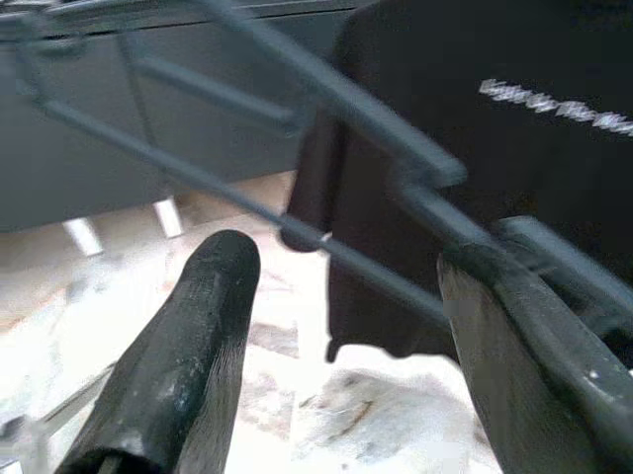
### Depth-wise, which is further back, the surface at (338, 321) or the surface at (62, 355)?
the surface at (62, 355)

### What's the distance from my viewpoint to the surface at (194, 213)? Roughly is fine. Don't use digits.
one hundred seven centimetres

### Find the real distance, not the image one, between the surface at (400, 428) and the surface at (194, 213). Roughly is fine. Don't use digits.
seventy-one centimetres

### Give the depth of the surface at (39, 299) relative to the camera. Roughly is fine. Don't use digits.
eighty-nine centimetres

### Judging from the image, how far is the surface at (62, 355) from the surface at (338, 321)? Roughly is fine. Don't use digits.
fifty-nine centimetres

### camera to the surface at (35, 342) distance pls
Roughly is fine. Don't use digits.
eighty-three centimetres

### Depth of the surface at (400, 428) from the viewer? Roughly is fine. Don't use digits.
seventy-five centimetres

### Judging from the image, how far is the surface at (39, 299) from the surface at (428, 376)? Roughly is fine. Don't use digits.
eighty-six centimetres

